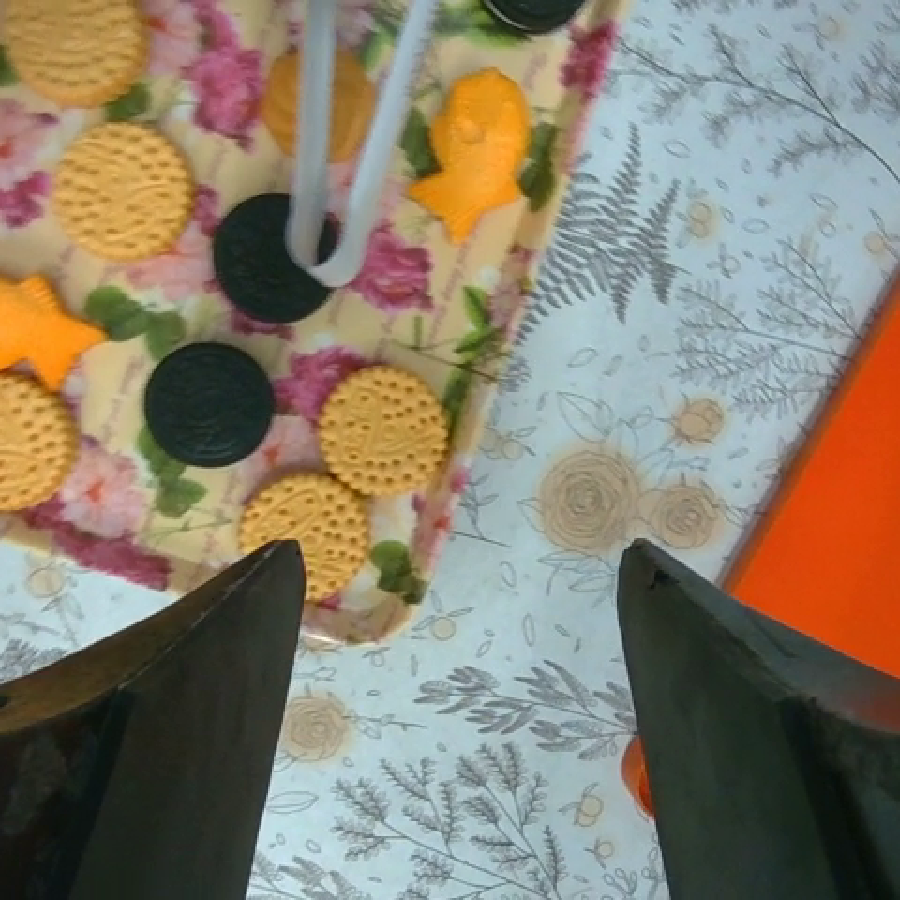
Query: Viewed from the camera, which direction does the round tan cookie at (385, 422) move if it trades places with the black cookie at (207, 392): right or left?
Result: Left
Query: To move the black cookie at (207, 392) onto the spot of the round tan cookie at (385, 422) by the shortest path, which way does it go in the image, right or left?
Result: Right
